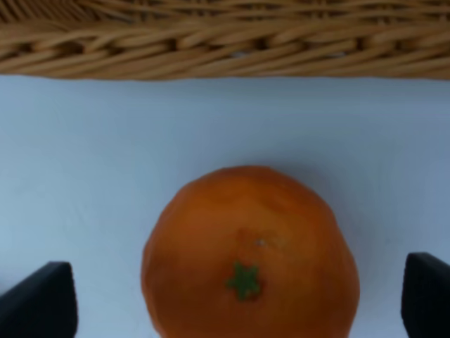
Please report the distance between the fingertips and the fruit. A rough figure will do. 18 mm
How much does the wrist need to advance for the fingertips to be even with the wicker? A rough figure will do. 46 mm
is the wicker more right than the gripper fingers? No
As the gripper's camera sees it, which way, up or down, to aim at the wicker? Up
